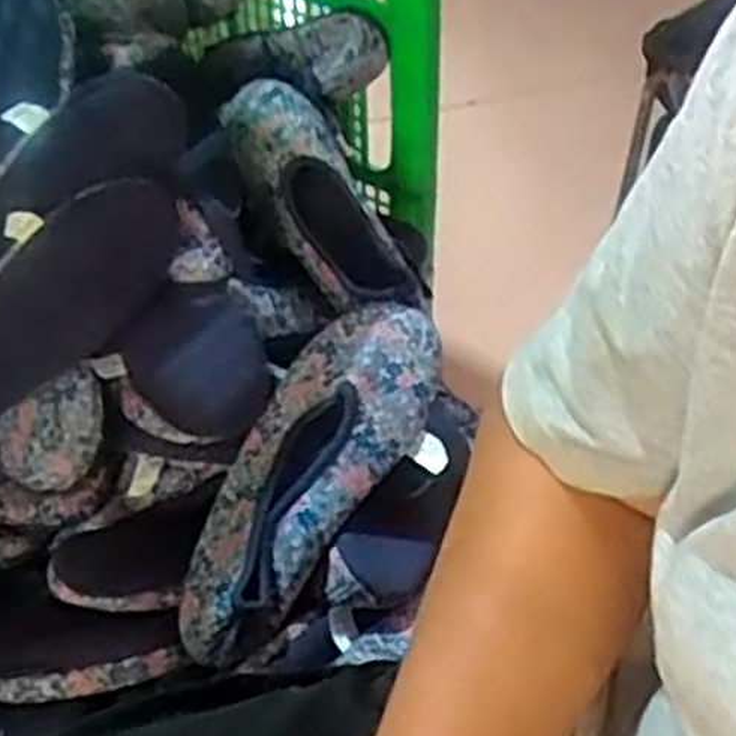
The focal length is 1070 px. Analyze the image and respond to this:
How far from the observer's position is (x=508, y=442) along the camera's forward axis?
44.6cm

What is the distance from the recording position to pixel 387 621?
2.291 ft

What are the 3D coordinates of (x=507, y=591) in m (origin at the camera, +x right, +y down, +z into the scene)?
(0.050, 0.081, 0.393)

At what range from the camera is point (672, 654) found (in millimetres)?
362

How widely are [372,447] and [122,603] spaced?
189 millimetres

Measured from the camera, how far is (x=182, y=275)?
77.9 centimetres

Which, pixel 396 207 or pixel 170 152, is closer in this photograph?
pixel 170 152

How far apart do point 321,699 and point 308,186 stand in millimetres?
494

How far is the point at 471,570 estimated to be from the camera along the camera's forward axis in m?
0.407

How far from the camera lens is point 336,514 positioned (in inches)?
27.17

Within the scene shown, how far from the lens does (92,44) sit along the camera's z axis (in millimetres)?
854

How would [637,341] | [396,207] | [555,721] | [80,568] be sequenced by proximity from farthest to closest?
[396,207], [80,568], [555,721], [637,341]

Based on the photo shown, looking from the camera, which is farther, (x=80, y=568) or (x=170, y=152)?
(x=170, y=152)

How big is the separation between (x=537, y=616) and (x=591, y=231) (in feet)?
5.816

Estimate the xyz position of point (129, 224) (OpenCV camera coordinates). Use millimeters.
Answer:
(-165, -100, 736)

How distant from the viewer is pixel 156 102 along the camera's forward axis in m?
0.778

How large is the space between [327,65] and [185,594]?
458 millimetres

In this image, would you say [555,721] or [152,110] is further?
[152,110]

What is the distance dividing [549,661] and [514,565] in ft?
0.119

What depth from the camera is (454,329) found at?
1.898 m

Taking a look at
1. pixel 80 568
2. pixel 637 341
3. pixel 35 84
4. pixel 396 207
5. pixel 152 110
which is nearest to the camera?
pixel 637 341

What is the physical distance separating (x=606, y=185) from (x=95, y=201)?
1578 mm

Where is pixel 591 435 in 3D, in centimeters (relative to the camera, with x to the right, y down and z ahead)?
(8.1, 2.4, 39.1)
